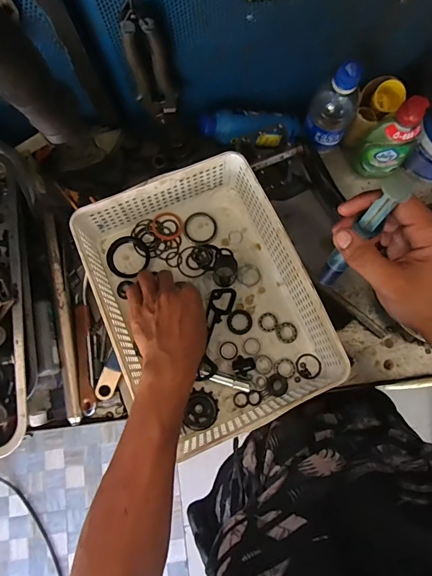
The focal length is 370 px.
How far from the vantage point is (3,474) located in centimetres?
133.5

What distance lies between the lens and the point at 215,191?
1.864 ft

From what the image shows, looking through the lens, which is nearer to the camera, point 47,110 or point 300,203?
point 47,110

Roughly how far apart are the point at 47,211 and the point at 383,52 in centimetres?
50.7

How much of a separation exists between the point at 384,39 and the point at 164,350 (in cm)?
46.3

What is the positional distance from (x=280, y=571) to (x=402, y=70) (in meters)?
0.579

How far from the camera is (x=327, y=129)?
0.510 meters

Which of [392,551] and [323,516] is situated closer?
[392,551]

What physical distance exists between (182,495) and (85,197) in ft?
3.653

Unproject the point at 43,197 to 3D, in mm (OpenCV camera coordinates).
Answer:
(-256, -134, 552)

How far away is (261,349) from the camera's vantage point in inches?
20.35

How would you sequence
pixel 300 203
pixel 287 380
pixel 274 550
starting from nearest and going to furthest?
1. pixel 274 550
2. pixel 287 380
3. pixel 300 203

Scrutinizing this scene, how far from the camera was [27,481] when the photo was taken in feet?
4.359

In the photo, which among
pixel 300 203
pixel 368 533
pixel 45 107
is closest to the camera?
pixel 45 107

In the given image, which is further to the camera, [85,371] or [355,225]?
[85,371]

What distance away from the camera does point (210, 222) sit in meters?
0.558

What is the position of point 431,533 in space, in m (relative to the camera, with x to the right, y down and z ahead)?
(0.128, 0.147, 0.227)

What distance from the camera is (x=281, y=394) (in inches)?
19.40

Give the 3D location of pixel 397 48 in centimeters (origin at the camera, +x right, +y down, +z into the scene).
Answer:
(23.0, -30.5, 47.0)

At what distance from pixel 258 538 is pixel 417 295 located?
0.236 metres

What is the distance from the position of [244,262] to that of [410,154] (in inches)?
11.52

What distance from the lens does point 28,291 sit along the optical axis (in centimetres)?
51.9

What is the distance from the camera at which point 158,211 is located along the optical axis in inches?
21.87
